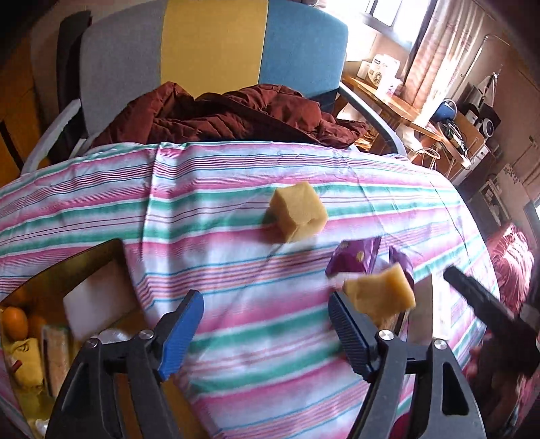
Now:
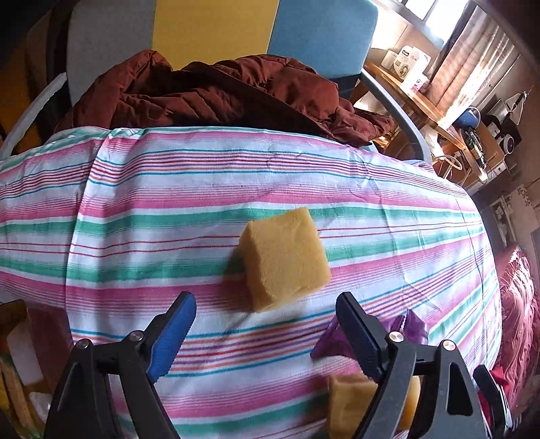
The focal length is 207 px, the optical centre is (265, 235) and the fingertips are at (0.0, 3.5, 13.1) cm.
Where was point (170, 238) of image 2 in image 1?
[225, 205]
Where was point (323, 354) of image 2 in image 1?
[334, 272]
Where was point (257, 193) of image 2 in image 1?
[275, 178]
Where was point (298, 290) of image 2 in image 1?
[311, 222]
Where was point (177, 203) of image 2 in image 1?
[225, 186]
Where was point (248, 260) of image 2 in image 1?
[277, 211]
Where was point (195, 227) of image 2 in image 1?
[240, 198]
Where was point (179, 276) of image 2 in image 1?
[235, 225]
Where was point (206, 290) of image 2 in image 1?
[253, 232]
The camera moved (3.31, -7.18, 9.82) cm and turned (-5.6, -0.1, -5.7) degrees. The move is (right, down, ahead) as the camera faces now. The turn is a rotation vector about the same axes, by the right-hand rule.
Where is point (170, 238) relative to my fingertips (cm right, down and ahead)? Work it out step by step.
Match in image 1: (225, 205)
Lens distortion: too large to triangulate
Depth by eye ≈ 15.9 cm
Right of the camera ≈ -7.8 cm
Down from the camera ≈ 0.2 cm
From the fingertips = (right, down, depth) − fingertips = (-7.8, 0.2, 15.9) − (0.0, 3.5, 13.1) = (-7.8, -3.3, 2.8) cm
Between the fingers? no
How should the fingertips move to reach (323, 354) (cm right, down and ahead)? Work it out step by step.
Match in image 1: (334, 272)
Lens distortion: too large to triangulate
Depth by eye ≈ 15.0 cm
Right of the camera ≈ 5.0 cm
Down from the camera ≈ 10.1 cm
From the fingertips = (right, down, depth) − fingertips = (5.0, 10.1, 15.0) − (0.0, 3.5, 13.1) = (5.0, 6.6, 1.9) cm
Between the fingers? no
